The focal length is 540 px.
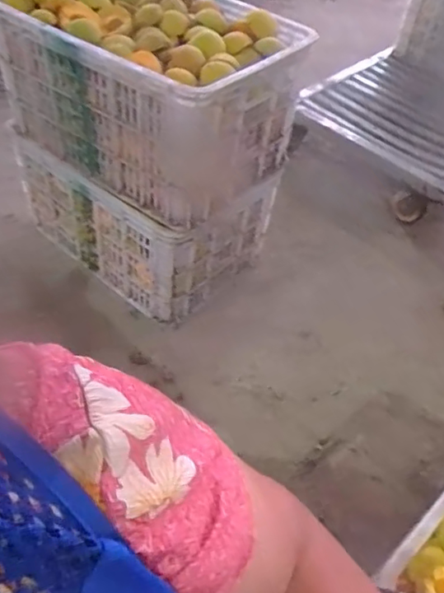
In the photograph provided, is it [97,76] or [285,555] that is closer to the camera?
[285,555]

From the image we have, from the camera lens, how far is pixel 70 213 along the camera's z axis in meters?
1.161

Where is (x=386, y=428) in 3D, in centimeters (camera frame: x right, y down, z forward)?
(32.1, 25.8, 106.8)

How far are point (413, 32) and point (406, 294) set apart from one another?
85.7 centimetres

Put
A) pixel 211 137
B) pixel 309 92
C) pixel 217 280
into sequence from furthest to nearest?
1. pixel 309 92
2. pixel 217 280
3. pixel 211 137

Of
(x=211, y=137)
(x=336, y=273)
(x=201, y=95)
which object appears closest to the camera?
(x=201, y=95)

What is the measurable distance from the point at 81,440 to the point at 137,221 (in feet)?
2.760

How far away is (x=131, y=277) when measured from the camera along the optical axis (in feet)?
3.662

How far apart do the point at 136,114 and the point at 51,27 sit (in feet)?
0.638

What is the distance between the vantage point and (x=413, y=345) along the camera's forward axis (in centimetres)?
120.3

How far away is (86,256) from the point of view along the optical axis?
119.9cm

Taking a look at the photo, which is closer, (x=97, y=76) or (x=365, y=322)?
(x=97, y=76)

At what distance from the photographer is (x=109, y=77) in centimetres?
83.9

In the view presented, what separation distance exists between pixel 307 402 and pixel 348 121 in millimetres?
826

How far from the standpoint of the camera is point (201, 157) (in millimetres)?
863

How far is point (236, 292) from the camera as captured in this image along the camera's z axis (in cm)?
126.6

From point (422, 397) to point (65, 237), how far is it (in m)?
0.835

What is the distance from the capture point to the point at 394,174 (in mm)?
1415

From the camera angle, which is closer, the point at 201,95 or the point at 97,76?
the point at 201,95

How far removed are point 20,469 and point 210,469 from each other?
10.8 centimetres

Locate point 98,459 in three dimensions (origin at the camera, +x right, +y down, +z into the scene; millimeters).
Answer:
(-43, 57, 191)

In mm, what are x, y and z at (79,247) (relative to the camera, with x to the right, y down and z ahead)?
(-317, -109, 1195)

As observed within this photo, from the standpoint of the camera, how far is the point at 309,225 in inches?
56.36
